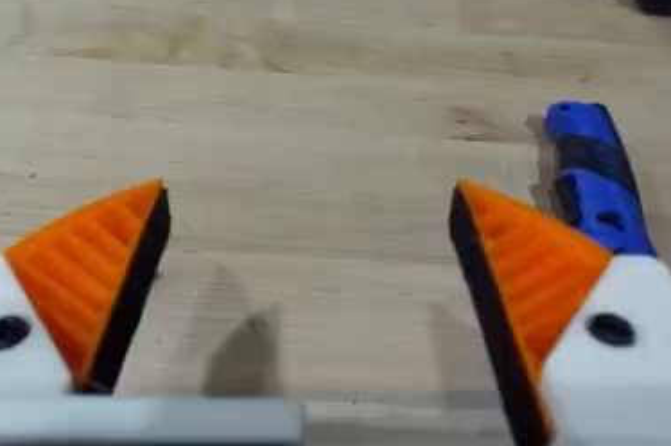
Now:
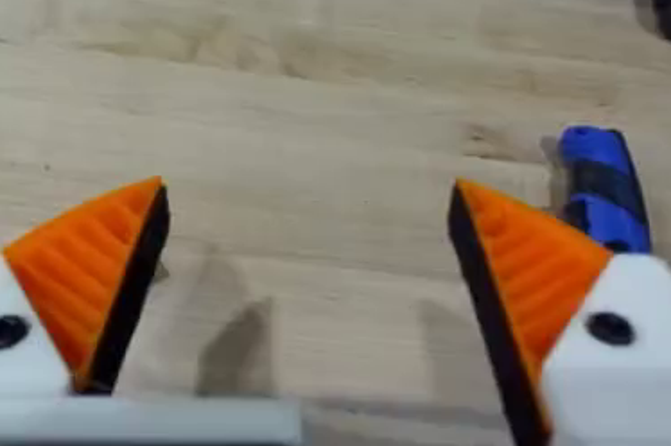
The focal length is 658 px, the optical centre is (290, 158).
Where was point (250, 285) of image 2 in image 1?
[246, 283]
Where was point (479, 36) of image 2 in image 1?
[459, 21]
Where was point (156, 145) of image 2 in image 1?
[142, 148]
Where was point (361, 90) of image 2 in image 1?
[344, 81]
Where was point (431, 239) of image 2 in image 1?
[425, 225]
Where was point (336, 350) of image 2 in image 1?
[334, 341]
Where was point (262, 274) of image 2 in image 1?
[256, 270]
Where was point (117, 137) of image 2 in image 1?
[102, 141]
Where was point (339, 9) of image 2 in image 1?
[318, 3]
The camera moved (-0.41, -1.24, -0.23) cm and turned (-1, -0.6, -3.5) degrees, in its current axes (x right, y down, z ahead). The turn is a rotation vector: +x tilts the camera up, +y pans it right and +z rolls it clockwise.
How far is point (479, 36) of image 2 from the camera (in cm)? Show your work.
Match in image 1: (459, 21)
Lens distortion: small
Corrected for the turn = (459, 21) rotated by (1, 0.6, 3.5) degrees = (475, 19)
Disparity in y = 19 − 36 = -17 px
Pixels from centre = 19 − 158 = -139 px
Depth = (focal length × move down − pixels from centre × move ahead) ÷ disparity = (658 × (-1.24) − (-139) × (-0.23)) ÷ (-17) = (-815.92 − 31.97) ÷ (-17) = -847.89 ÷ (-17) = 49.9 cm
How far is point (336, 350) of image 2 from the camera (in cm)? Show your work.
Match in image 1: (334, 341)
Lens distortion: small
Corrected for the turn = (334, 341) rotated by (1, 0.6, 3.5) degrees = (330, 331)
Disparity in y = 331 − 350 = -19 px
Pixels from centre = 331 − 158 = 173 px
Depth = (focal length × move down − pixels from centre × move ahead) ÷ disparity = (658 × (-1.24) − 173 × (-0.23)) ÷ (-19) = (-815.92 − (-39.79)) ÷ (-19) = -776.13 ÷ (-19) = 40.8 cm
